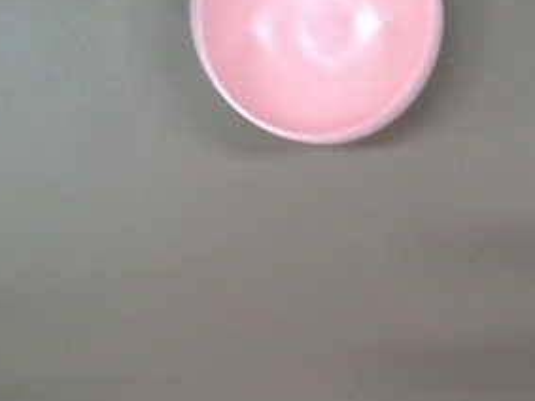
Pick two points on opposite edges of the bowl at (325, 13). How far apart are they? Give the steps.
Physical size ≈ 13.7 cm
Edge pixels: (191, 13), (441, 13)
Size in the image = 441 − 191 = 250 px
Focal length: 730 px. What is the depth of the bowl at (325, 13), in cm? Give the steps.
Distance = focal length × physical size ÷ size in the image = 730 × 13.7 ÷ 250 = 40.0 cm
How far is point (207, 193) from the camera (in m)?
0.48
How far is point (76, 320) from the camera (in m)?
0.50
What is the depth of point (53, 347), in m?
0.50
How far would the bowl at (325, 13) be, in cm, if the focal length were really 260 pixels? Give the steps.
Distance = focal length × physical size ÷ size in the image = 260 × 13.7 ÷ 250 = 14.2 cm
